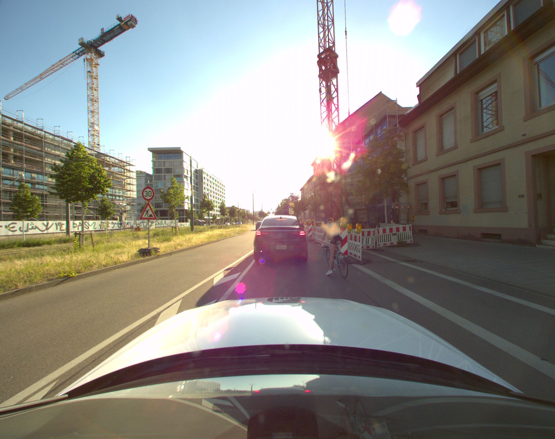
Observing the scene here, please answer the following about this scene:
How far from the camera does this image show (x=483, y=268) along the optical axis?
19.5 ft

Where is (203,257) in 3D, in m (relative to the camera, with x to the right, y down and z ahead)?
(-3.24, 1.61, 8.67)

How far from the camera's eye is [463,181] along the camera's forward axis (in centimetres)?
1116

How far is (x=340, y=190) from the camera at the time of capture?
597 inches

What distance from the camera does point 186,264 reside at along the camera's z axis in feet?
24.3

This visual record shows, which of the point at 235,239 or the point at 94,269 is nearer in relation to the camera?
the point at 94,269

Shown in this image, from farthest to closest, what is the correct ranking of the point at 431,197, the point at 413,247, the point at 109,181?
the point at 431,197, the point at 109,181, the point at 413,247

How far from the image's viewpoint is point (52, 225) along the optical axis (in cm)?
3601

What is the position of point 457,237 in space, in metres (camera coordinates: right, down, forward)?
(9.82, 1.06, 11.60)

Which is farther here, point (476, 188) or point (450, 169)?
point (450, 169)

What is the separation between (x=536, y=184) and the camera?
324 inches

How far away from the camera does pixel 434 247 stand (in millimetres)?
9709

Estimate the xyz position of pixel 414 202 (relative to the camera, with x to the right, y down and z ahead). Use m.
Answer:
(9.66, -1.10, 15.06)

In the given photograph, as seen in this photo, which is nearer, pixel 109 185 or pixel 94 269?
pixel 94 269

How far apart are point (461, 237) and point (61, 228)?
184ft

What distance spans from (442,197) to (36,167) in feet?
210

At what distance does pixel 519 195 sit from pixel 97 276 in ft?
50.7

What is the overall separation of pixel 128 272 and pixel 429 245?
12.6 metres

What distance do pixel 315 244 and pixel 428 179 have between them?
8582mm

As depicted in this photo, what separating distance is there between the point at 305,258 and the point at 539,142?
9950mm

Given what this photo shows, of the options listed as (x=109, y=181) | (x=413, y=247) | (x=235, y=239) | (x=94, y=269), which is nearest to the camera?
(x=94, y=269)

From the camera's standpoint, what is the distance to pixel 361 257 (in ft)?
26.1

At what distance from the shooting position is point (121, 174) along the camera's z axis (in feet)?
205
